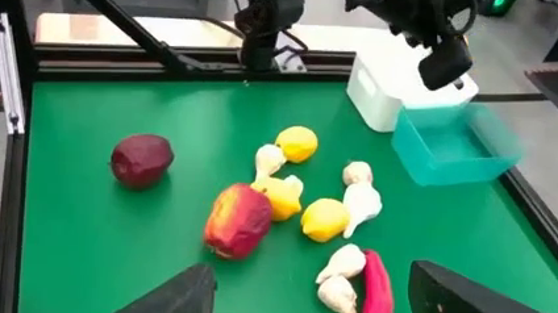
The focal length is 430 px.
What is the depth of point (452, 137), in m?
0.76
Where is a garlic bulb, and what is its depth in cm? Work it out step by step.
Pixel: (348, 261)
Edge pixels: (318, 276), (362, 254)
Size in pixels = √((362 - 318)² + (276 - 254)²) = 49 px
Actual size ≈ 6.2 cm
Depth = focal length × actual size / size in pixels = 430 × 6.2 / 49 = 54.4 cm
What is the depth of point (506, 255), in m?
0.62
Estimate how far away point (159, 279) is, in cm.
49.5
